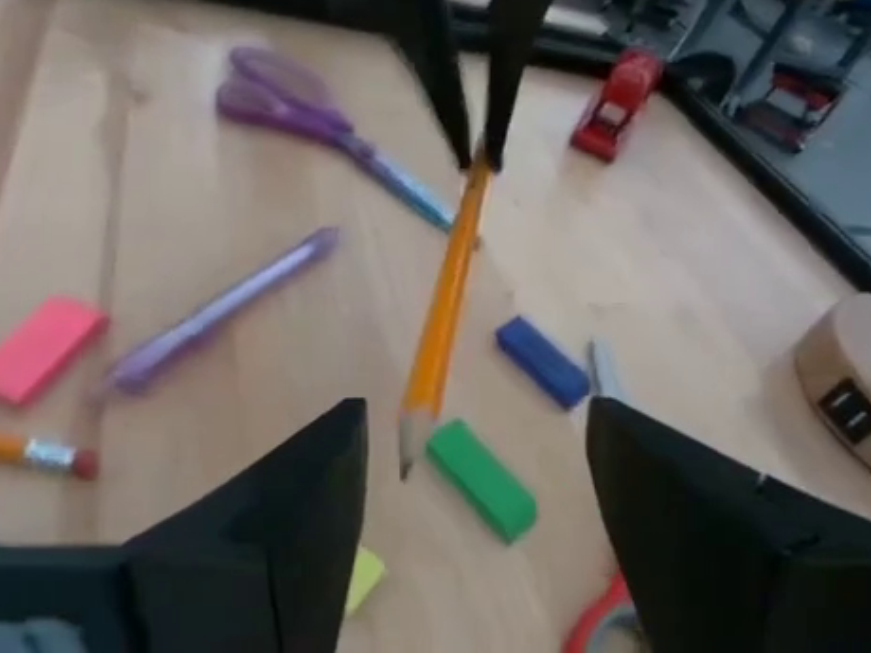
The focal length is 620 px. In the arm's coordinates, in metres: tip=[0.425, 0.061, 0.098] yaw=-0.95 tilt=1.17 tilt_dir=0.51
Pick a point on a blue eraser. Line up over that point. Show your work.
Blue eraser: at (531, 349)
Where the gripper would land: (356, 631)
Gap right in the picture ~ 0.072 m
Gap up in the picture ~ 0.129 m
Picture right, in the arm's axes = (cos(yaw), sin(yaw)) = (cos(-0.95), sin(-0.95)) = (0.582, -0.813)
Picture up, in the arm's axes = (-sin(yaw), cos(yaw)) = (0.813, 0.582)
Move = gap right * picture right + gap up * picture up = 0.072 * (0.582, -0.813) + 0.129 * (0.813, 0.582) = (0.147, 0.017) m
Target = tip + move = (0.425, 0.061) + (0.147, 0.017) = (0.572, 0.078) m
Length of the move = sqrt(0.147**2 + 0.017**2) = 0.148 m
Lined up already (within 0.02 m)? 0.148 >= 0.02, so no
